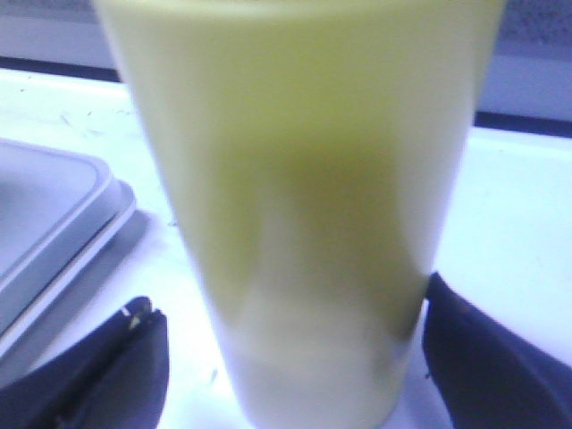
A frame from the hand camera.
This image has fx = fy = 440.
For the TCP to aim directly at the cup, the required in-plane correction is 0.1 cm to the right and 5.9 cm up.
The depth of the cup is 6.3 cm.
